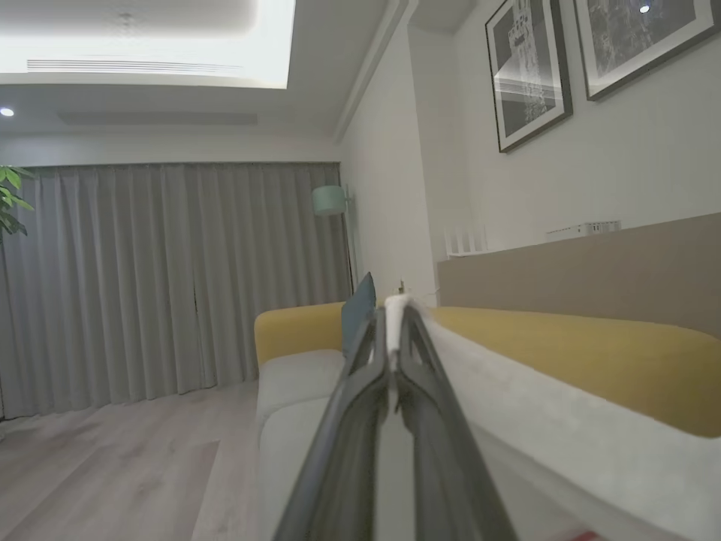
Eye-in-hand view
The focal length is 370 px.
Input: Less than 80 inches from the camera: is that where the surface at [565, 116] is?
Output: Yes
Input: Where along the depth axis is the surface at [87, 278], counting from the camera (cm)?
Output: 327 centimeters
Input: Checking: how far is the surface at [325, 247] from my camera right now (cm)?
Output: 381 centimeters
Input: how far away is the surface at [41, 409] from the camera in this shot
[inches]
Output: 122 inches
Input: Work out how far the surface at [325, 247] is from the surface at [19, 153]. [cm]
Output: 267 centimeters
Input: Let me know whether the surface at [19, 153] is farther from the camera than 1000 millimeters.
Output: Yes
